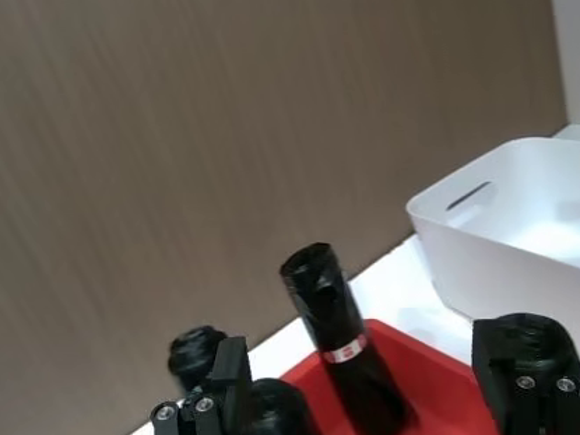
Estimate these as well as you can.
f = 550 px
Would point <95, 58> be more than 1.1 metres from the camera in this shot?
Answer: no
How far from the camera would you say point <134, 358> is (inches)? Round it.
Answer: 22 inches
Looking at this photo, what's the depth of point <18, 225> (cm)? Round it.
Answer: 48 centimetres
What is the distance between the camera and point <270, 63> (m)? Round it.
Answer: 0.57 metres
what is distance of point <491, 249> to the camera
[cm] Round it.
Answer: 45 centimetres
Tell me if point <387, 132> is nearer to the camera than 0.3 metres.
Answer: no
